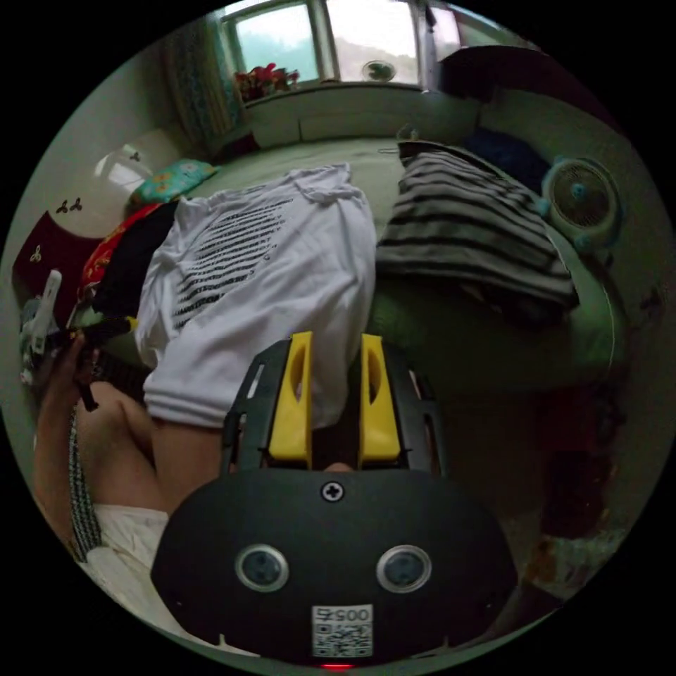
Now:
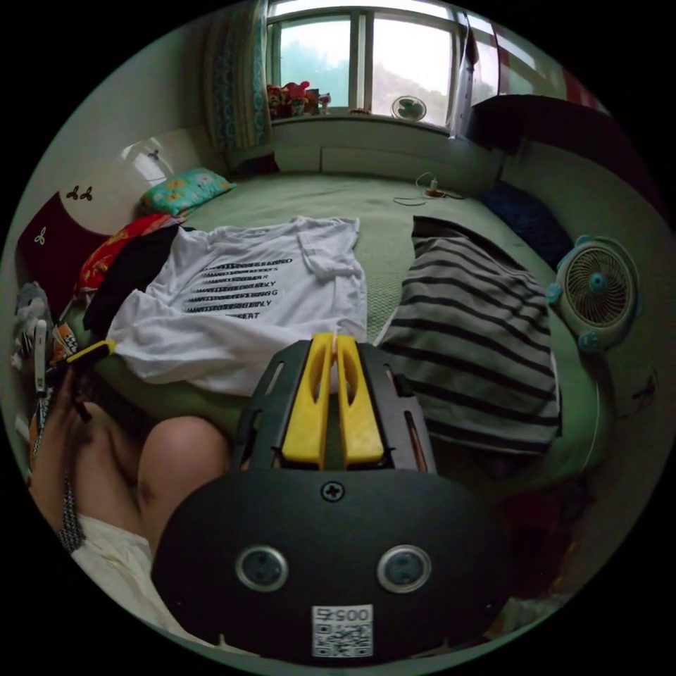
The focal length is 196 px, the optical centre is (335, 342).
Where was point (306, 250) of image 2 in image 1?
[305, 189]
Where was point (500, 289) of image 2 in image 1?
[484, 179]
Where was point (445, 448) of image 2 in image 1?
[473, 312]
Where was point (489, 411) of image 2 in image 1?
[503, 258]
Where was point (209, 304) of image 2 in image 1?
[220, 246]
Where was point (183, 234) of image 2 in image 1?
[185, 202]
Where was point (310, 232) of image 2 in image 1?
[306, 178]
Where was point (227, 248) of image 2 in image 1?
[229, 206]
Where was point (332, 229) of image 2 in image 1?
[325, 173]
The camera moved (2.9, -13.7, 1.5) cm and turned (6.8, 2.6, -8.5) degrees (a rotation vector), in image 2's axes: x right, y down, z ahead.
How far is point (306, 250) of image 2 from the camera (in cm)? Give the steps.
In image 1: (305, 189)
Lens distortion: too large to triangulate
Estimated depth ~ 46.6 cm
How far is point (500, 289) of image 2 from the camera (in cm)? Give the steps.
In image 1: (484, 179)
Lens distortion: too large to triangulate
Estimated depth ~ 24.2 cm
